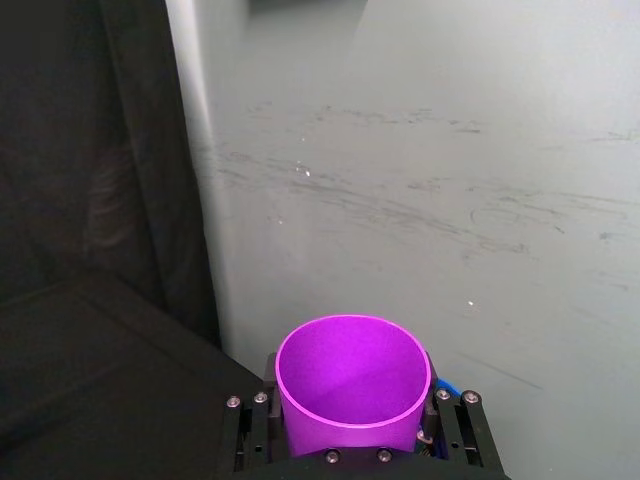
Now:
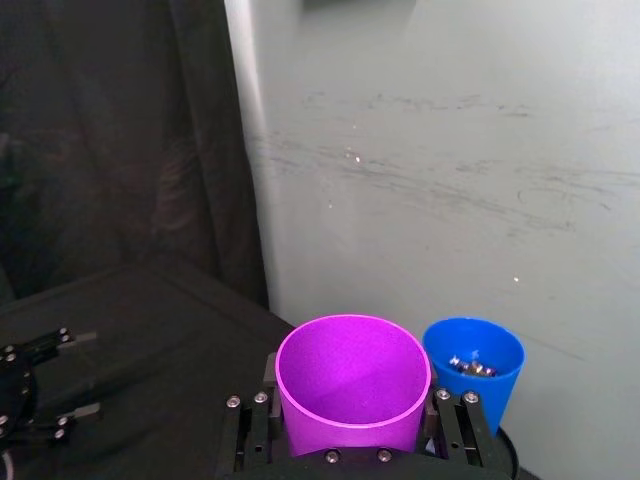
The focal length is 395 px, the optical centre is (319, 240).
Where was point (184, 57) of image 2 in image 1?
[117, 58]
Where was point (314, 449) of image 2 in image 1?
on the gripper
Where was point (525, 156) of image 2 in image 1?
[478, 175]
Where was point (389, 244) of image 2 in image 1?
[341, 263]
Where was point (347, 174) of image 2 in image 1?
[297, 189]
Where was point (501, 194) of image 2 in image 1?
[454, 214]
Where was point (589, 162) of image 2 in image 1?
[542, 183]
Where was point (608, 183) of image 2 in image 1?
[561, 205]
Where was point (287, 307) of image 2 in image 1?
[239, 328]
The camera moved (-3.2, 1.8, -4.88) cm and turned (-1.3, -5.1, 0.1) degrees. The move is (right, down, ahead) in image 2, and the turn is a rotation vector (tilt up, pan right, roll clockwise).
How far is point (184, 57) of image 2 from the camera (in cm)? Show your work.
In image 1: (117, 58)
Lens distortion: small
With the camera's turn undone = (117, 58) rotated by (1.3, 5.1, -0.1) degrees = (157, 55)
Parallax in x = 157 - 184 = -27 px
Pixels from centre = 157 - 319 = -162 px
Depth = (focal length * move right - pixels from centre * move ahead) / parallax = (395 * (-3.2) - (-162) * (-4.88)) / (-27) = (-1264 - 790.56) / (-27) = -2054.56 / (-27) = 76.1 cm
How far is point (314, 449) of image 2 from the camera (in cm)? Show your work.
In image 1: it moves with the camera, so can't triangulate
Depth ≈ 12.5 cm
